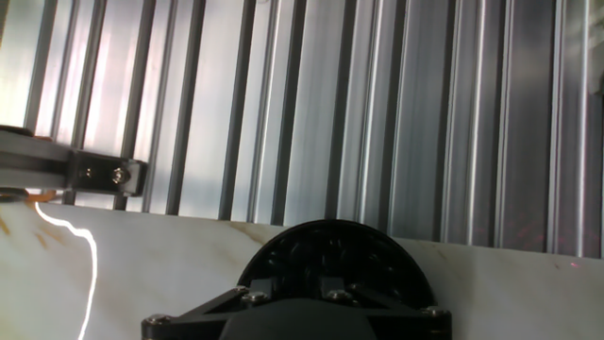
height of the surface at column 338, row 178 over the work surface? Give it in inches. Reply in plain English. Relative to the work surface, the height of the surface at column 338, row 178 is 0.0 inches.
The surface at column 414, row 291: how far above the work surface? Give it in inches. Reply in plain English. Relative to the work surface, the height of the surface at column 414, row 291 is 1.6 inches.
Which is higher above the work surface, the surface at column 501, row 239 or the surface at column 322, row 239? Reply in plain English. The one that's higher is the surface at column 322, row 239.
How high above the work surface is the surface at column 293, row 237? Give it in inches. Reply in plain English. Relative to the work surface, the height of the surface at column 293, row 237 is 1.7 inches.
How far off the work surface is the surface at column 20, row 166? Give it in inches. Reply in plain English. The surface at column 20, row 166 is 3.1 inches above the work surface.
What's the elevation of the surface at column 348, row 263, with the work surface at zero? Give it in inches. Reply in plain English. Measured up from the work surface, the surface at column 348, row 263 is at 1.5 inches.
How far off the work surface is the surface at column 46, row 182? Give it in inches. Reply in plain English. Relative to the work surface, the height of the surface at column 46, row 182 is 2.2 inches.
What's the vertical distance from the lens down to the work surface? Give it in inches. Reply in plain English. The camera is 12.6 inches above the work surface.
